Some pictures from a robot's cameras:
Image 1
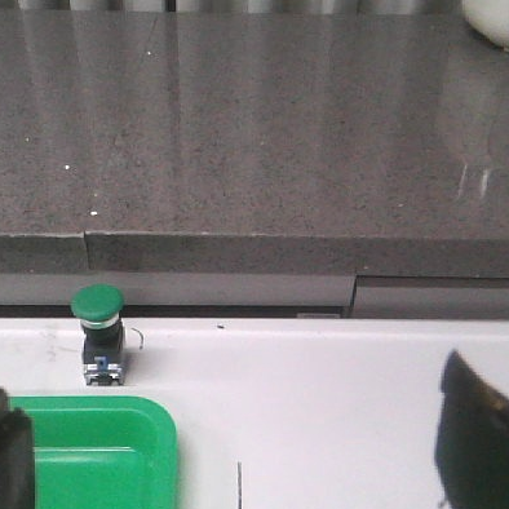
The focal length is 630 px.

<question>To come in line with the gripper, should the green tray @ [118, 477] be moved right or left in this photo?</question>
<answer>right</answer>
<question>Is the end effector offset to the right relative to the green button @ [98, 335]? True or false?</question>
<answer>True.</answer>
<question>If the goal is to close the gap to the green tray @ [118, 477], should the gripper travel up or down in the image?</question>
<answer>down</answer>
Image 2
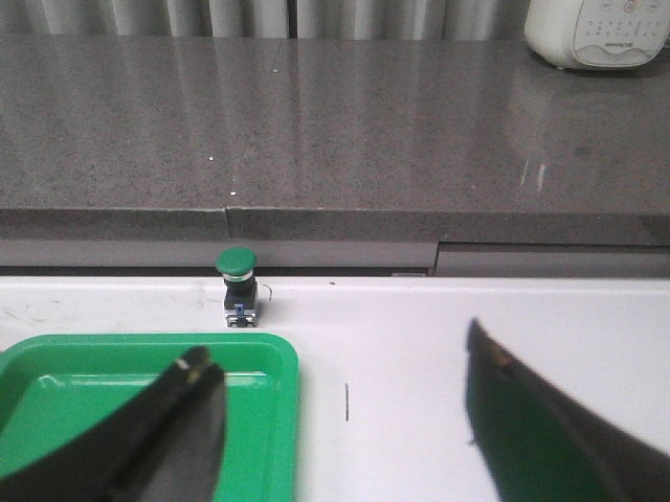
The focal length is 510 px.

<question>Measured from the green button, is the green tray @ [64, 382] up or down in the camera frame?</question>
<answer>down</answer>
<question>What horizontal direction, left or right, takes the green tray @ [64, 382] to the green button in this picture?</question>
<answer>right</answer>
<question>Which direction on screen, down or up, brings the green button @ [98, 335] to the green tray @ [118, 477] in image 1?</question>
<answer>down</answer>
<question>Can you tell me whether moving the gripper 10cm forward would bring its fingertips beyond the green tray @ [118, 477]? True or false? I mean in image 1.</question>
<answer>False.</answer>
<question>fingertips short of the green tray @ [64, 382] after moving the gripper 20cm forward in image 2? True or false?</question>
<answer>True.</answer>
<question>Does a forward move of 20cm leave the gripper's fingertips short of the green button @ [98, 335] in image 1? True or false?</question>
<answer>True.</answer>
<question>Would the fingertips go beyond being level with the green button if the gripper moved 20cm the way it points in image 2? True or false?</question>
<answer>False.</answer>
